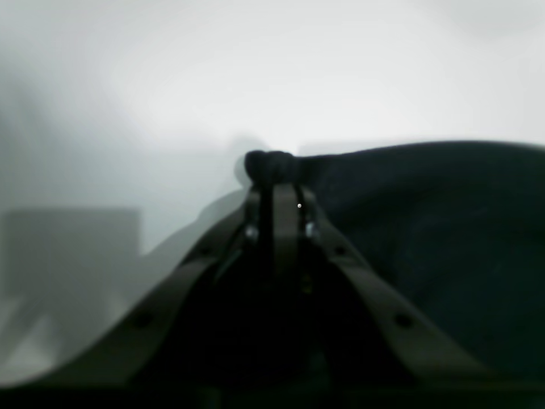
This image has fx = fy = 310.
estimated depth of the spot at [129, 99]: 5.1 in
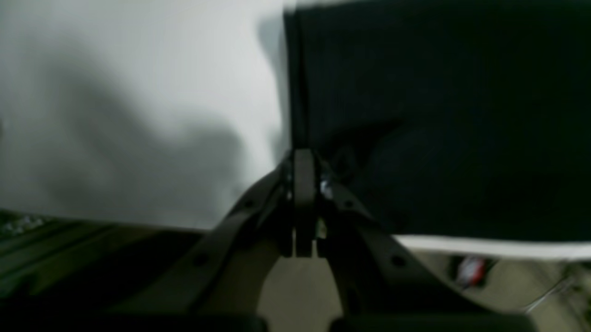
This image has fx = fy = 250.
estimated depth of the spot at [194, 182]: 8.7 in
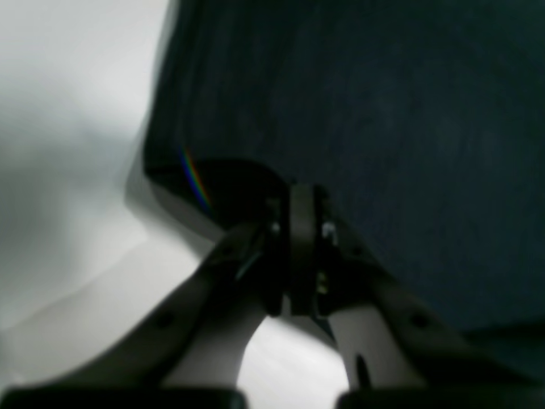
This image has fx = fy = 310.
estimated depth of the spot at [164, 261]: 6.9 in
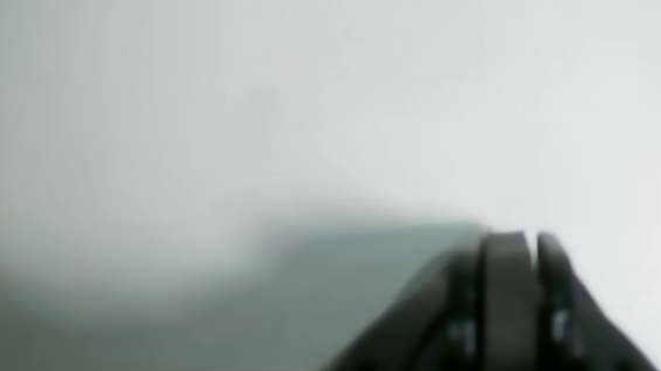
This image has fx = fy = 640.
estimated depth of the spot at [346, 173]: 5.2 in
